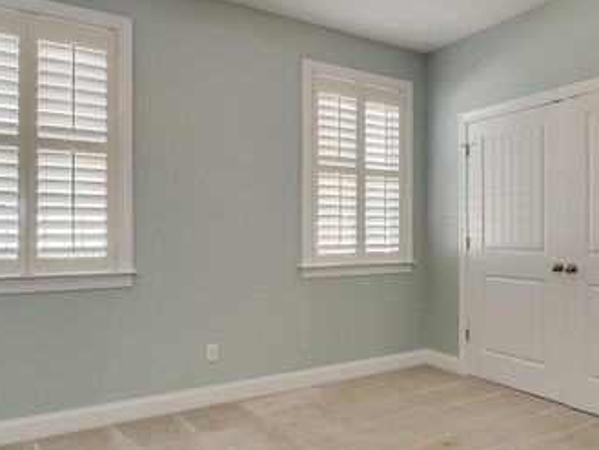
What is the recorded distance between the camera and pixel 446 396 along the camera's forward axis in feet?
12.6

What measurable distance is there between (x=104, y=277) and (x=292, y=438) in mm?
1486

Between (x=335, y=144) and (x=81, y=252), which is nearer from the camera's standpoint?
(x=81, y=252)

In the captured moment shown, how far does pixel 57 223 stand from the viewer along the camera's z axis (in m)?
3.54

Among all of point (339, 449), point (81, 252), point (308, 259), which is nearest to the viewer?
point (339, 449)

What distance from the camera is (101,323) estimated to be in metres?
3.66

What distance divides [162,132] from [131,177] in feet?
1.19

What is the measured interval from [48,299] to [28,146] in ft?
2.89

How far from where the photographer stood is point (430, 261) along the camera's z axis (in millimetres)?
4782

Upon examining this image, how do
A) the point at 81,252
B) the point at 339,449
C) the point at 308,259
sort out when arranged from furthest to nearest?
the point at 308,259 → the point at 81,252 → the point at 339,449

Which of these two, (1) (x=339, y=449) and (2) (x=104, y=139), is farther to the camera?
(2) (x=104, y=139)

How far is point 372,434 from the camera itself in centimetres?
323

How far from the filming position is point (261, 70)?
4.13 meters

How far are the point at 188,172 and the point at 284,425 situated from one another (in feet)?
5.75

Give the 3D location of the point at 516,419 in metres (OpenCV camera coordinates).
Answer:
(1.35, 1.22, 3.30)

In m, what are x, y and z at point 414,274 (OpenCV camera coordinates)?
(1.02, 0.43, 4.78)

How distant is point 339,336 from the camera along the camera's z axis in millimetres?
4436

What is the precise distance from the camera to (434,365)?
4.69 m

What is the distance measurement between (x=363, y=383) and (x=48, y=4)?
3.25 metres

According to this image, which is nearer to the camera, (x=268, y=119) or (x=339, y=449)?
(x=339, y=449)

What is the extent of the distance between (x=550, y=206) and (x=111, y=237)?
9.37 feet

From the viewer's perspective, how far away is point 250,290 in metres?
4.11

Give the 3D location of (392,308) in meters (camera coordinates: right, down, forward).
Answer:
(0.81, 0.71, 4.67)
